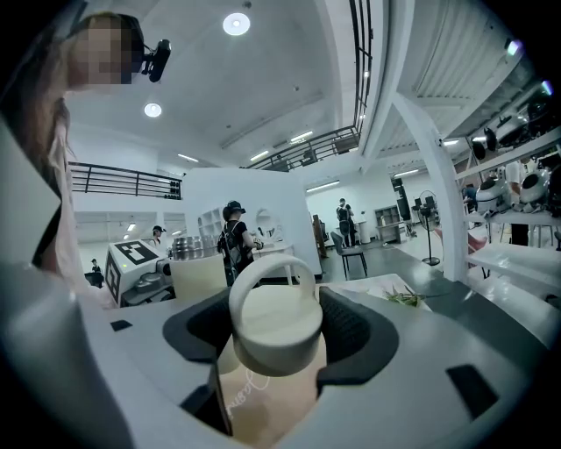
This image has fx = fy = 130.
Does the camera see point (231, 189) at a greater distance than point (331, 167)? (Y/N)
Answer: N
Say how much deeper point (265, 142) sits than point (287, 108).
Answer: My estimate is 6.7 ft.
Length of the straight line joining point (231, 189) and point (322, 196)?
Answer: About 10.9 ft, straight-line.
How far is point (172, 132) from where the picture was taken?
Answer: I'd say 13.4 ft.
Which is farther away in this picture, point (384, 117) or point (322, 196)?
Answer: My answer is point (322, 196).
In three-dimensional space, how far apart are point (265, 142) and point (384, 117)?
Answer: Looks like 21.1 ft.
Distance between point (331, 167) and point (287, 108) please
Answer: Somewhere around 11.6 ft.
